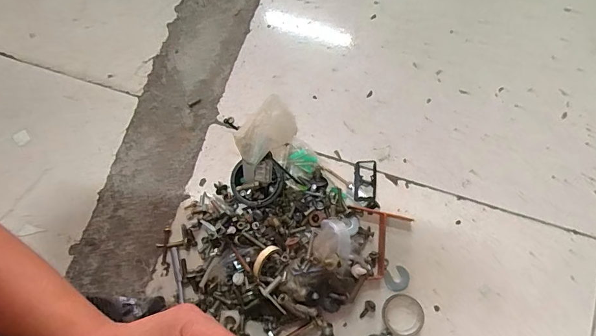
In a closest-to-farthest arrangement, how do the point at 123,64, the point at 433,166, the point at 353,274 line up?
the point at 353,274 < the point at 433,166 < the point at 123,64

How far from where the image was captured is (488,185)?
529mm

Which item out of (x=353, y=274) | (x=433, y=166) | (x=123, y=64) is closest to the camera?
(x=353, y=274)

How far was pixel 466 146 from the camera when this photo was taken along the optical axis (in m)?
0.547

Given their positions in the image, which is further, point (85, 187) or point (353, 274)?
point (85, 187)

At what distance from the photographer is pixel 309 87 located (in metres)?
0.579

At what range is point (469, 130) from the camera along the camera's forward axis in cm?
55.3

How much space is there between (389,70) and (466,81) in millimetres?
124

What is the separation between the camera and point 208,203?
535 mm

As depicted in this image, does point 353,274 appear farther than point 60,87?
No

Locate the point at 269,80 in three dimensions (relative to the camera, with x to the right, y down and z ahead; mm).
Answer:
(-46, -142, 583)

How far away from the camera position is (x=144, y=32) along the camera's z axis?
627 mm

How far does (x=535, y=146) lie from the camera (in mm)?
543

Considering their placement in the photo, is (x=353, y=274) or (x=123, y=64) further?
(x=123, y=64)

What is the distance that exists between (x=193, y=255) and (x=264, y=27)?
38.5 centimetres

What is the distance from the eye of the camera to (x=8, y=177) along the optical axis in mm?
590

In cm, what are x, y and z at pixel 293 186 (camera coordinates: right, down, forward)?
(-0.7, 2.6, 52.0)

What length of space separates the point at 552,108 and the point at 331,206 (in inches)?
15.08

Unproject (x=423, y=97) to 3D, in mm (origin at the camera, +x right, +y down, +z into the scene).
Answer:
(199, -112, 568)

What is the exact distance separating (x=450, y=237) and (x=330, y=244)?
18.8 centimetres

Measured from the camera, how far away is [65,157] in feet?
1.911

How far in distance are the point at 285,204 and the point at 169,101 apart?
10.14 inches

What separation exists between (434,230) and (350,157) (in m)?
0.162
